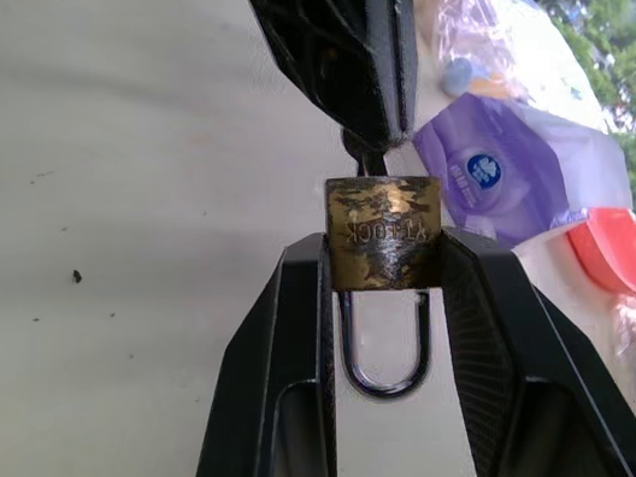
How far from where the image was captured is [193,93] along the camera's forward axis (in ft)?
0.80

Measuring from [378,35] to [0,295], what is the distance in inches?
5.37

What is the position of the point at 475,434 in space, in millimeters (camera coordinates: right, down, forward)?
(25, 31, 75)

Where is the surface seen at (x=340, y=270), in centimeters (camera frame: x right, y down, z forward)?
(0.5, 0.7, 9.9)

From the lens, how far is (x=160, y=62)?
0.24 m

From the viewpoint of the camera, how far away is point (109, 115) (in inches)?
8.15

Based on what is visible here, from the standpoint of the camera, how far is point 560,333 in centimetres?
6.5

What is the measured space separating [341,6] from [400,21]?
0.01 m

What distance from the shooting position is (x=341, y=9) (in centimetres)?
9.4

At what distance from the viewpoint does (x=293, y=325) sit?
6.8cm

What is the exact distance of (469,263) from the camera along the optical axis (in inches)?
3.13

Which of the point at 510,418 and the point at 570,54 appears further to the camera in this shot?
the point at 570,54

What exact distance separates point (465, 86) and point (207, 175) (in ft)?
0.87

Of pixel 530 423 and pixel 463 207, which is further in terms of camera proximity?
pixel 463 207

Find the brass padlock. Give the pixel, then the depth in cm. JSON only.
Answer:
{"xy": [381, 231], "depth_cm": 9.8}

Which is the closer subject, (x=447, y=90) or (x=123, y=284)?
(x=123, y=284)

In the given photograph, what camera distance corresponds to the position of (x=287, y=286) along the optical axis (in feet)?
0.25

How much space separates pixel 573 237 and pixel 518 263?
0.38m
